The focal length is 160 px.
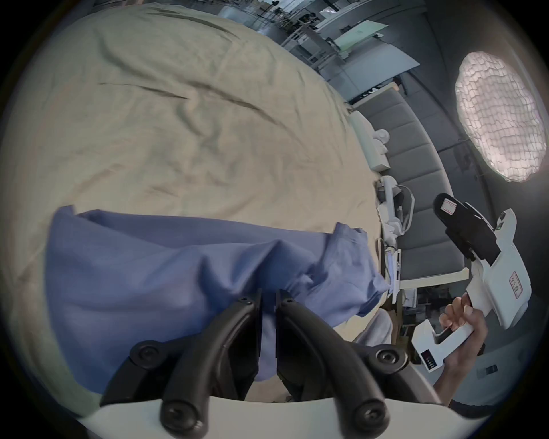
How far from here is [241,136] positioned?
0.19m

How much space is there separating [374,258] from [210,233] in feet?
1.46

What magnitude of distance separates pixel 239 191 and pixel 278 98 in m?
0.25

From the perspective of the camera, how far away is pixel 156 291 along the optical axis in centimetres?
8.7

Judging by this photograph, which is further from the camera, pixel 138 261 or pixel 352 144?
pixel 352 144

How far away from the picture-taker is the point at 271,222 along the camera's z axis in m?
0.19

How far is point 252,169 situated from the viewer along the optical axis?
0.19m

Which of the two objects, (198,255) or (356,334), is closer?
(198,255)

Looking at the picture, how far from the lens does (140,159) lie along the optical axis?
4.24 inches

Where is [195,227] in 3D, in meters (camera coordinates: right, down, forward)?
(-0.066, 0.006, 0.125)

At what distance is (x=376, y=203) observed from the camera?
531 mm

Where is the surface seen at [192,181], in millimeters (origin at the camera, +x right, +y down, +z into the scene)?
(-78, -36, 138)

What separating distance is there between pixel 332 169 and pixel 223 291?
326mm

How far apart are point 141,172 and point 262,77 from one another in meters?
0.33

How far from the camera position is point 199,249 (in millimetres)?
114

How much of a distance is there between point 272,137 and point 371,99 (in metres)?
1.09

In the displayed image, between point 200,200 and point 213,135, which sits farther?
point 213,135

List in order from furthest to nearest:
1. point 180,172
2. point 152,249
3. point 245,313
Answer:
point 180,172 > point 152,249 > point 245,313

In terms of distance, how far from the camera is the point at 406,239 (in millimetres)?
610

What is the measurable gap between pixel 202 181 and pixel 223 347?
13.9cm

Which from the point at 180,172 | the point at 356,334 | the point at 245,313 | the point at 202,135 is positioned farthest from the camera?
the point at 356,334

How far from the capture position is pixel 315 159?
29.8 cm

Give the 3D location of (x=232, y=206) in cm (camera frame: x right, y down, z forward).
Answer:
(-4.3, -1.4, 16.1)
